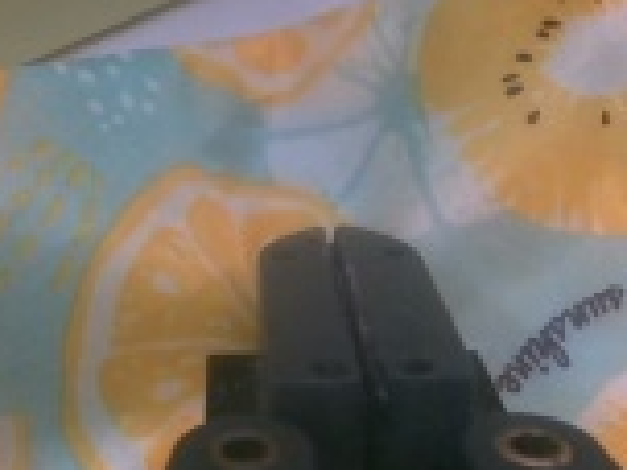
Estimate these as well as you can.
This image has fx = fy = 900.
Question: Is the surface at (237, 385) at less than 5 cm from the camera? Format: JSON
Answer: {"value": false}

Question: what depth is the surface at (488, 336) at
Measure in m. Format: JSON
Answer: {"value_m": 0.102}

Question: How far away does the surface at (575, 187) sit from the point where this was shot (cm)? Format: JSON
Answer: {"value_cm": 11.1}

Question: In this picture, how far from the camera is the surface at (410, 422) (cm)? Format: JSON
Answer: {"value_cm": 7.7}

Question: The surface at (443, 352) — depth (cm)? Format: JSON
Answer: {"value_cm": 8.0}

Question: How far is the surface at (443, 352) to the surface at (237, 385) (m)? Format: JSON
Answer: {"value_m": 0.020}

